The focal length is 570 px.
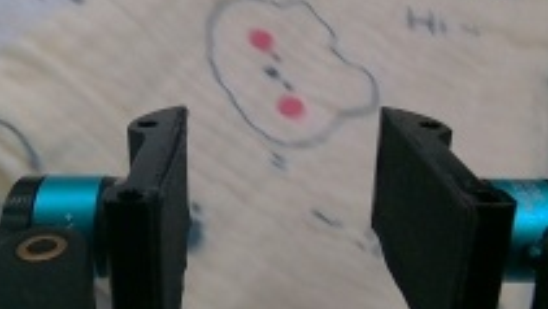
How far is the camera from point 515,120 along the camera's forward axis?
7.46 inches

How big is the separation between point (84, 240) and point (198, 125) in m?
0.095

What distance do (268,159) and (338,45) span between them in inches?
2.16

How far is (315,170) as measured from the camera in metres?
0.163

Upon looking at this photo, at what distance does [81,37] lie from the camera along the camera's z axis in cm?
15.1

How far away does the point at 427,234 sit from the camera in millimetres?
85

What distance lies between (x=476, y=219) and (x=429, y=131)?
0.090ft

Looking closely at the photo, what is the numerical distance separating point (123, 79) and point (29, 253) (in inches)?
3.69

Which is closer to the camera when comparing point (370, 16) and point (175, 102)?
point (175, 102)

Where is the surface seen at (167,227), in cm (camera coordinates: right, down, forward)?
(-1.5, 1.0, 7.8)

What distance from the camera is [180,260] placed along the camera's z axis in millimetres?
89

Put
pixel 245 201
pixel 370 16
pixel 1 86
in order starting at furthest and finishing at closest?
pixel 370 16, pixel 245 201, pixel 1 86

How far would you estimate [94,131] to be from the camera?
0.463 ft

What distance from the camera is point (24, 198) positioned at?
3.09 inches

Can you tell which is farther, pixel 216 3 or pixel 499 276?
pixel 216 3

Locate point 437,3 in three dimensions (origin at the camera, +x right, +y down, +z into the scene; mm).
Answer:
(61, -57, 215)

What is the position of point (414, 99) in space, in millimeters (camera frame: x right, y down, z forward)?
(45, -18, 186)

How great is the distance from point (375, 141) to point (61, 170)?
9.2 centimetres

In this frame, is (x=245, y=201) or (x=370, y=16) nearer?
(x=245, y=201)

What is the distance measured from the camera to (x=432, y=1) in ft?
0.709

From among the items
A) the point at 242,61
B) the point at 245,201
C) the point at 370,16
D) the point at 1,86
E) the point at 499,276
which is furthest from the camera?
the point at 370,16

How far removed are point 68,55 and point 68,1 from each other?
2.1 centimetres

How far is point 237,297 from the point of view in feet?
0.454
